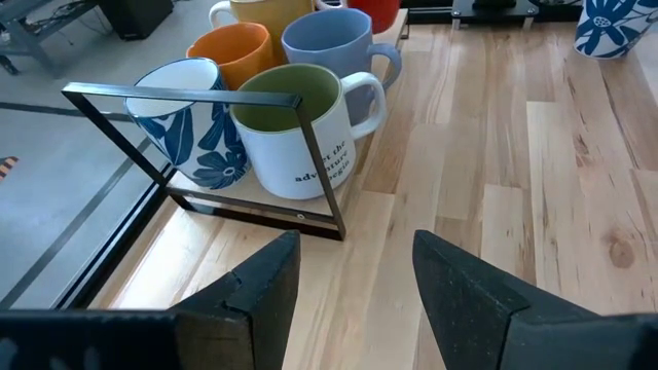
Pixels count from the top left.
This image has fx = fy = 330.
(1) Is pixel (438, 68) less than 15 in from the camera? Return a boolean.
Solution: False
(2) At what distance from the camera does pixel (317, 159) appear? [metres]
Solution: 0.245 m.
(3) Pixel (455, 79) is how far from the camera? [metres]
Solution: About 0.465 m.
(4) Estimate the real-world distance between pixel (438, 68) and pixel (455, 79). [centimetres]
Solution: They're about 3.7 cm apart.
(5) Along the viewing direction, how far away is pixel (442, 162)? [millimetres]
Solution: It's roughly 375 mm from the lens.
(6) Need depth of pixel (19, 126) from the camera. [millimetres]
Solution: Depth: 2305 mm.
